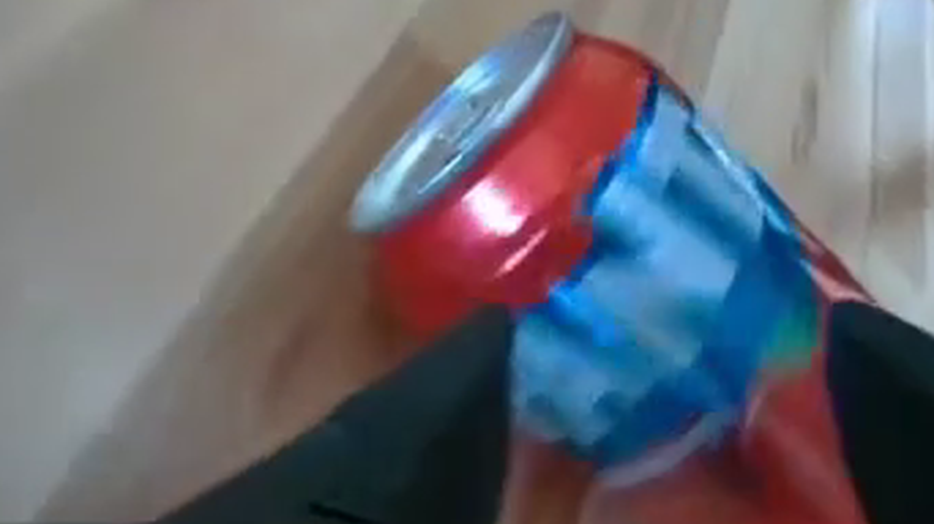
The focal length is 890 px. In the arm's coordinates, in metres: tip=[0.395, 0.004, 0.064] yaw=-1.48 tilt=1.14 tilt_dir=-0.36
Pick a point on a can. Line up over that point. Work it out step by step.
Can: pixel (634, 326)
Spot straight below the gripper: (362, 479)
Gap right in the image ≈ 0.014 m
Gap up in the image ≈ 0.015 m
Image right, in the arm's axes = (cos(yaw), sin(yaw)) = (cos(-1.48), sin(-1.48)) = (0.091, -0.996)
Image up, in the arm's axes = (-sin(yaw), cos(yaw)) = (0.996, 0.091)
Move = gap right × image right + gap up × image up = 0.014 × (0.091, -0.996) + 0.015 × (0.996, 0.091) = (0.016, -0.013) m
Target = tip + move = (0.395, 0.004) + (0.016, -0.013) = (0.411, -0.009) m
Distance to move = √(0.016² + (-0.013)²) = 0.021 m
Already lined up (within 0.02 m)? 0.021 ≥ 0.02, so no
